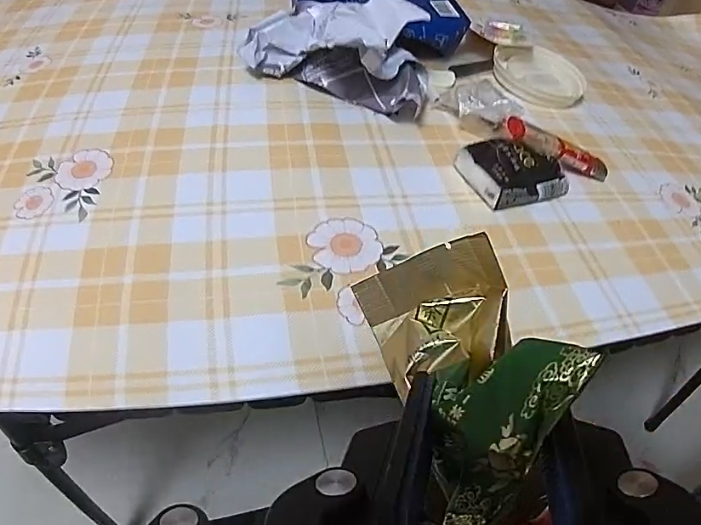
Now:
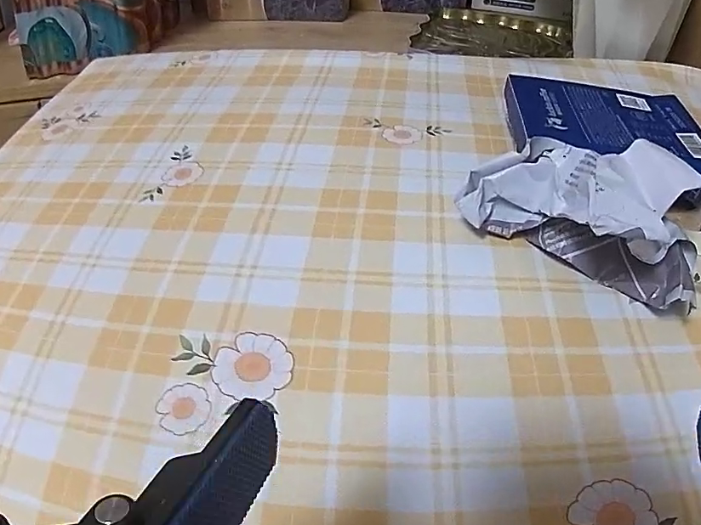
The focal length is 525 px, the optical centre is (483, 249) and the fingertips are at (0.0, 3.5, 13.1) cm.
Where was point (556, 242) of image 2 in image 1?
[314, 74]
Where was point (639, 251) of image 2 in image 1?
[372, 66]
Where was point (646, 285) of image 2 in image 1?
[384, 98]
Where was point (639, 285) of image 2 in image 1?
[379, 98]
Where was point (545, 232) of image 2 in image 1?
[306, 68]
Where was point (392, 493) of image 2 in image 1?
[176, 232]
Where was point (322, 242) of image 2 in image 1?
[138, 92]
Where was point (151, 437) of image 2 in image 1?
[9, 225]
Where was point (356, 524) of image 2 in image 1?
[149, 254]
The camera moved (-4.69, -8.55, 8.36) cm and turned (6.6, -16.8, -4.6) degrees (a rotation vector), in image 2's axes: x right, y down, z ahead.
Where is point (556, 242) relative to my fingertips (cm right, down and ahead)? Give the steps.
Match in image 1: (314, 74)
Lens distortion: too large to triangulate
Depth ≈ 30.0 cm
Right of the camera = (x − centre x) × depth ÷ focal length = (556 − 483) × 30.0 ÷ 525 = 4.2 cm
Down from the camera = (y − centre y) × depth ÷ focal length = (242 − 249) × 30.0 ÷ 525 = -0.4 cm
From the fingertips = (right, down, depth) − fingertips = (4.2, -0.4, 30.0) − (0.0, 3.5, 13.1) = (4.2, -3.9, 16.9) cm
Between the fingers? no
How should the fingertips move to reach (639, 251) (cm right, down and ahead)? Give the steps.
Match in image 1: (372, 66)
Lens distortion: too large to triangulate
Depth ≈ 26.3 cm
Right of the camera ≈ 8.1 cm
Down from the camera ≈ 0.1 cm
From the fingertips = (right, down, depth) − fingertips = (8.1, 0.1, 26.3) − (0.0, 3.5, 13.1) = (8.1, -3.4, 13.2) cm
Between the fingers? no
